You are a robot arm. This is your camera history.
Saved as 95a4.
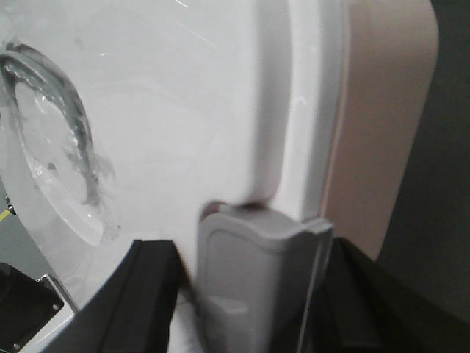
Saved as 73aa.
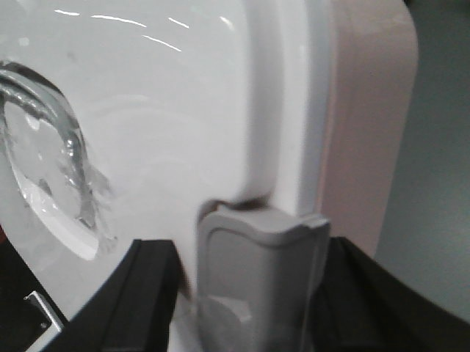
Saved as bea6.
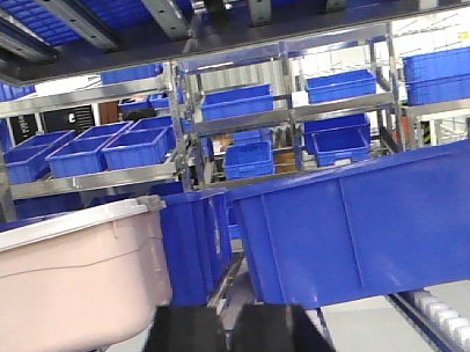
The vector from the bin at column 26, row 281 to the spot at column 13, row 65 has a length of 649 mm.
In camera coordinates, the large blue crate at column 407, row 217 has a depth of 692 mm.
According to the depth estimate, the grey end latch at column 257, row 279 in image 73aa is 83 mm from the camera.
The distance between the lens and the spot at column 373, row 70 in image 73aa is 84 mm.
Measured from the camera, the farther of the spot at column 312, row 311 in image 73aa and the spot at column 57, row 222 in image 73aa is the spot at column 57, row 222 in image 73aa.
